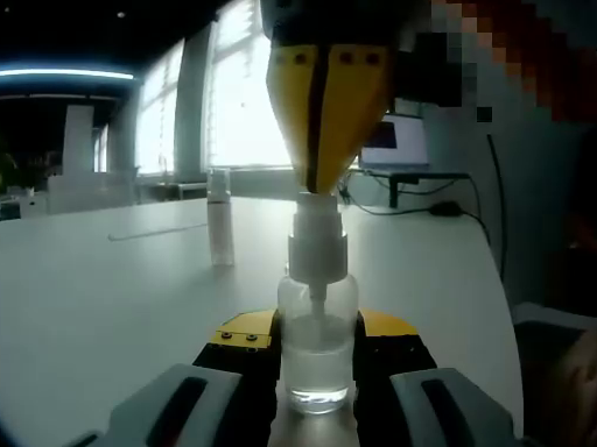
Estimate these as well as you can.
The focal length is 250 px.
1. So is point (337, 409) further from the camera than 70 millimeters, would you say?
Yes.
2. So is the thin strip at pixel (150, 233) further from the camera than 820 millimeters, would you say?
No.
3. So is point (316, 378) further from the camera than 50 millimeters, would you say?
Yes.
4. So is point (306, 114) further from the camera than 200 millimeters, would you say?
No.
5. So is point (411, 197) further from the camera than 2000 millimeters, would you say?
No.
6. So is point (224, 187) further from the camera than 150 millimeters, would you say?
Yes.
